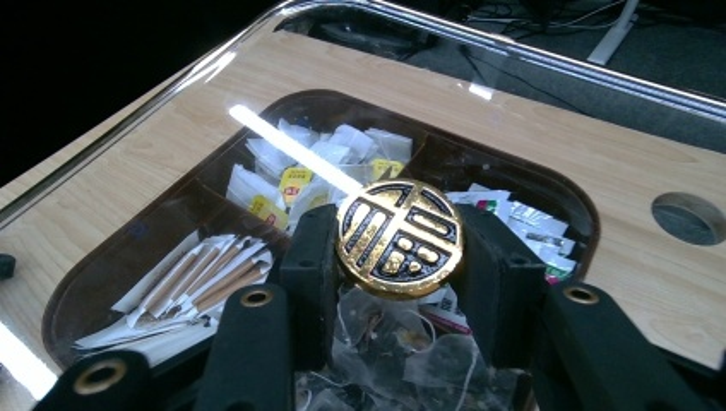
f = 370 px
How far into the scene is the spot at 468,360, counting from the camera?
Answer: 18.0 cm
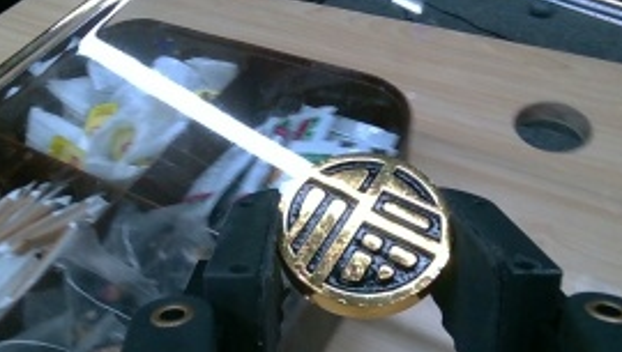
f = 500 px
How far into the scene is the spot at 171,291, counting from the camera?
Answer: 23.3 cm
